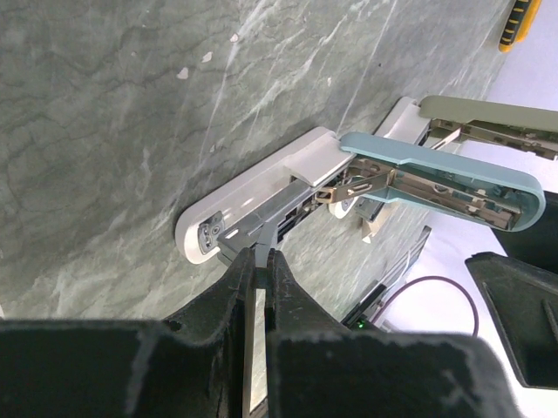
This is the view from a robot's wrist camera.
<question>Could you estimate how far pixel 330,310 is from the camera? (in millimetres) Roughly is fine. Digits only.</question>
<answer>442</answer>
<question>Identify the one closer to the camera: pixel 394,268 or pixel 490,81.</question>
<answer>pixel 490,81</answer>
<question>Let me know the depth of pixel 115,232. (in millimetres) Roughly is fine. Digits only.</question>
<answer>136</answer>
